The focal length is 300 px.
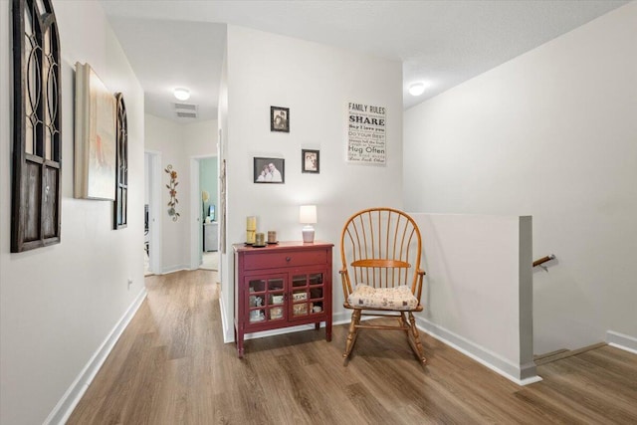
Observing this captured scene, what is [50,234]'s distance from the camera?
1449mm

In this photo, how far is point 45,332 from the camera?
56.3 inches

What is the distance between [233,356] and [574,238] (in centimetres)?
309

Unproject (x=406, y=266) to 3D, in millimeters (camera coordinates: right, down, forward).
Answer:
(707, 432, 2385)

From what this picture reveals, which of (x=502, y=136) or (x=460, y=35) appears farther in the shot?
(x=502, y=136)

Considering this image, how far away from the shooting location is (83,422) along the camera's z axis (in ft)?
5.01

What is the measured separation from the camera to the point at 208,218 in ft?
24.7

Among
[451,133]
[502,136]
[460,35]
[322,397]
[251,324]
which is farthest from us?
[451,133]

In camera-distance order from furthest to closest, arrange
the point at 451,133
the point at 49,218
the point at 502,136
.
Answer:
1. the point at 451,133
2. the point at 502,136
3. the point at 49,218

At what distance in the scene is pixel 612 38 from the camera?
2.41 metres

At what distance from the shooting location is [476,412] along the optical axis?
1593 mm

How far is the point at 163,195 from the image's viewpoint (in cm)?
504

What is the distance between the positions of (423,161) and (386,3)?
2.64 meters

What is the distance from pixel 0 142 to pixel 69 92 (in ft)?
2.78

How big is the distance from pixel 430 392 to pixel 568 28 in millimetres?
3253

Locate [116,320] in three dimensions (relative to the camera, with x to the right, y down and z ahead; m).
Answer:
(-1.75, 0.94, 2.58)

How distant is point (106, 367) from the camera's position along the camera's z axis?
81.0 inches

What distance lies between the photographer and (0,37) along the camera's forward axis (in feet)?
3.62

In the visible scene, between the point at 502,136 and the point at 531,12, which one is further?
the point at 502,136

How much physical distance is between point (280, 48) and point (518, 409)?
313 cm

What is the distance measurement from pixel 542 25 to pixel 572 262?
6.94ft

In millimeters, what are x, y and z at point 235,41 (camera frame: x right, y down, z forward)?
(-711, -1465, 2541)

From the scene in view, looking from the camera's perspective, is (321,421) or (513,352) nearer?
(321,421)
